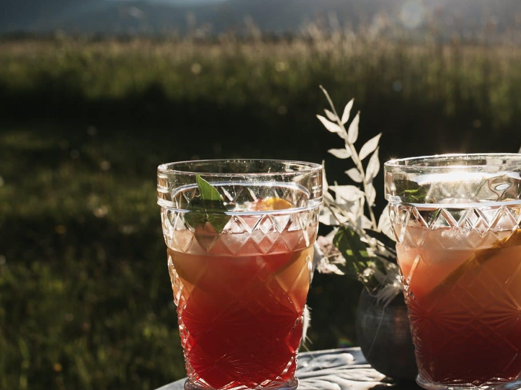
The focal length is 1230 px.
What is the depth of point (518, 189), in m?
0.623
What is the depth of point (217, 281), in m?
0.630
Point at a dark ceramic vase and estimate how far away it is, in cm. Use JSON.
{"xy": [386, 336], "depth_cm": 74.5}
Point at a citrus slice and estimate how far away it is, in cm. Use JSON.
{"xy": [486, 255], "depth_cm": 61.5}
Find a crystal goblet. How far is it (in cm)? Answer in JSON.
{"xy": [239, 300], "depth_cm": 63.2}
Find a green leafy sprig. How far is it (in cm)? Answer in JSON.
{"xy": [355, 208], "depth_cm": 72.3}
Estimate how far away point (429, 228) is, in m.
0.618
